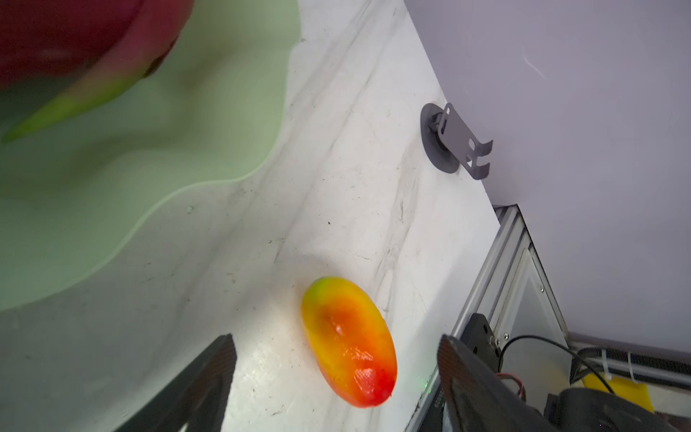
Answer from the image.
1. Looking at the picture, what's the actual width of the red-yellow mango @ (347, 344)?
47 millimetres
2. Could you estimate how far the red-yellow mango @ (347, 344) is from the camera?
136 millimetres
